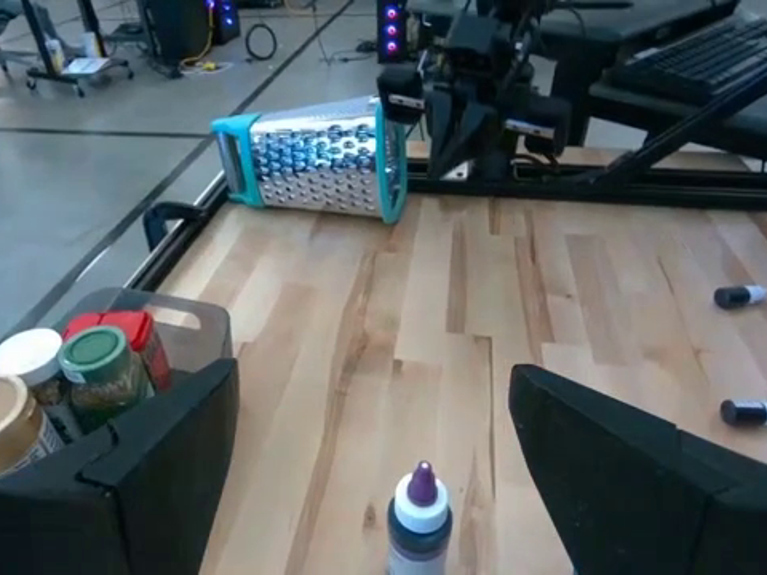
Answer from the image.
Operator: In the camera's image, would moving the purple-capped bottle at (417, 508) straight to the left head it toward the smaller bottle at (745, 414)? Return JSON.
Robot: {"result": "no"}
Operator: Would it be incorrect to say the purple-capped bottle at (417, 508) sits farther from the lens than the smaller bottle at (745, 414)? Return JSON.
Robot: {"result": "yes"}
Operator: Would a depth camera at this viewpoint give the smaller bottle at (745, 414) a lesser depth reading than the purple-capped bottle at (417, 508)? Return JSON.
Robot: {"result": "no"}
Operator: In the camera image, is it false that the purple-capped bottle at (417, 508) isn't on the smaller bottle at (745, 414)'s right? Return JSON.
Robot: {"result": "no"}
